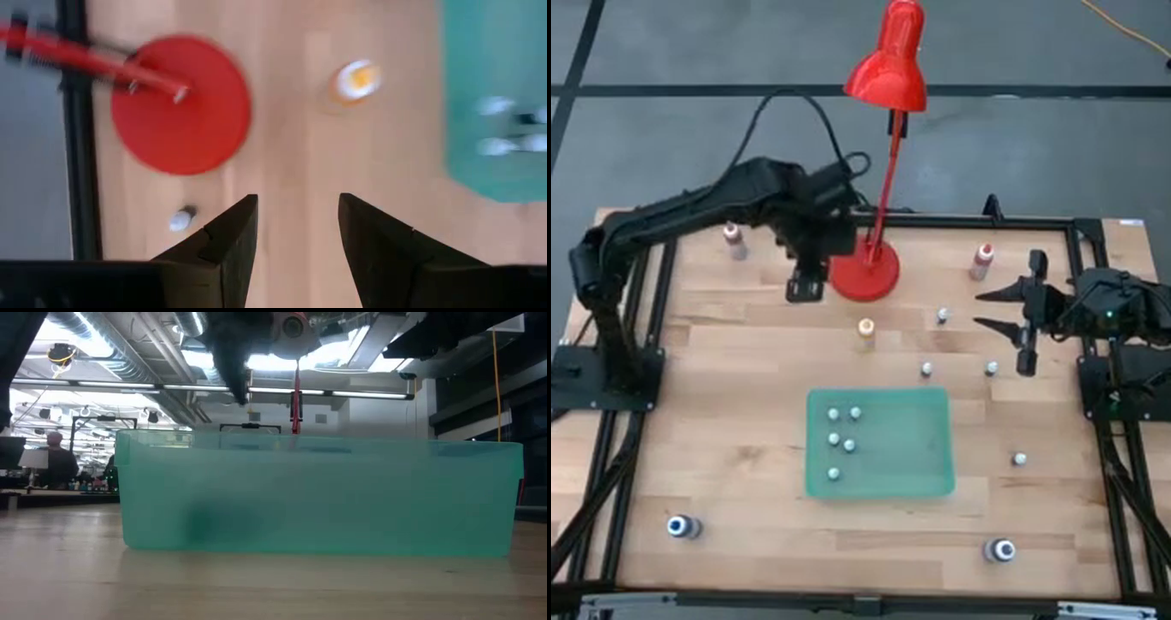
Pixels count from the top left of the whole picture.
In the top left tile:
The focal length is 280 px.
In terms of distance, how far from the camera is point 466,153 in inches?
12.05

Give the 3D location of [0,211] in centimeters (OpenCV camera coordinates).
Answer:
(-29.3, 5.8, 29.2)

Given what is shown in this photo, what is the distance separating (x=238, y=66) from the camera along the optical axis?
0.302 m

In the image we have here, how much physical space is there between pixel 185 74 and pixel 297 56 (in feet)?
0.396

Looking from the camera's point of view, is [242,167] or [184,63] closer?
[184,63]

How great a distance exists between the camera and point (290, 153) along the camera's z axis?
30.4 centimetres

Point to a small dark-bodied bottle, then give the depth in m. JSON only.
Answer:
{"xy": [180, 219], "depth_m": 0.297}

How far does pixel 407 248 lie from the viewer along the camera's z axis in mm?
62

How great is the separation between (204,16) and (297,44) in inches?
4.24

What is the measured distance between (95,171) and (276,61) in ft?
0.758

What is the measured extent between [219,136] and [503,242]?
1.098ft

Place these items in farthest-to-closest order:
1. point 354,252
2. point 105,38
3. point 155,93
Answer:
point 105,38
point 155,93
point 354,252

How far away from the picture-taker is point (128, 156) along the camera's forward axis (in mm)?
300

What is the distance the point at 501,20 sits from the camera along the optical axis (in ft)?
1.003

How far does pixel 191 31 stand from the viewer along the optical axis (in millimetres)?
301

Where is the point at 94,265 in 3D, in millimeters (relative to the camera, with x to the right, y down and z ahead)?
(-22, 13, 34)

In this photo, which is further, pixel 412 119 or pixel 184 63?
pixel 412 119

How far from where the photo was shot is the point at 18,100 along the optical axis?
0.291 metres
